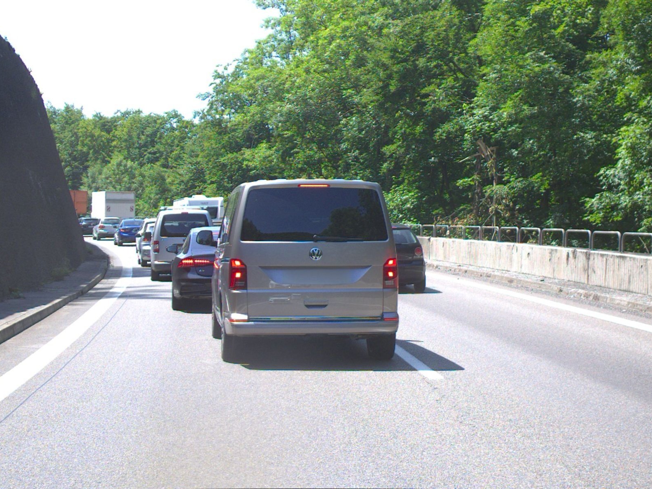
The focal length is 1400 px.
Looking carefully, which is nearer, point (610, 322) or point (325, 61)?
point (610, 322)

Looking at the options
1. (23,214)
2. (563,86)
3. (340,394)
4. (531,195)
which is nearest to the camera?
(340,394)

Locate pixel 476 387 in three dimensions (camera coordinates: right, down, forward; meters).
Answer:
(1.40, 1.32, 12.96)

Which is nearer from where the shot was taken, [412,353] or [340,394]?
[340,394]

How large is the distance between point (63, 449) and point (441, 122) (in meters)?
55.7

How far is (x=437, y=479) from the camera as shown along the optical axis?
328 inches

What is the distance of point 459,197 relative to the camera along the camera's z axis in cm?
6557

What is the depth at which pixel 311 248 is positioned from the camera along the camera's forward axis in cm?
1388

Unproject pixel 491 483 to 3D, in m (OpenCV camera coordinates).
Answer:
(0.97, 1.39, 8.18)

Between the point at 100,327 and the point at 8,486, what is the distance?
1167cm

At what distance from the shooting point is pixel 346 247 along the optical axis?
1389 cm

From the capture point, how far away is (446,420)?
10749 mm

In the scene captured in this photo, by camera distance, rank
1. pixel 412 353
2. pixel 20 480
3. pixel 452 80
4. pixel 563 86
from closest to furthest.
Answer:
pixel 20 480 < pixel 412 353 < pixel 563 86 < pixel 452 80

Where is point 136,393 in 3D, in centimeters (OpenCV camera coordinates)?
(-165, 129, 1213)

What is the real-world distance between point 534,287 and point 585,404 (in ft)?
58.2

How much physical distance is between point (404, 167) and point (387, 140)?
2542mm

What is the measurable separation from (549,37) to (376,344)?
3359 centimetres

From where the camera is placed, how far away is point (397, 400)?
11.9 meters

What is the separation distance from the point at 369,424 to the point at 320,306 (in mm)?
3431

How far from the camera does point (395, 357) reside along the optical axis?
47.5 ft

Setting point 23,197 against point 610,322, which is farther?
point 23,197

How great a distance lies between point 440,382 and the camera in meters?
13.4

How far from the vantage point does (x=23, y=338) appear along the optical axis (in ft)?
58.4
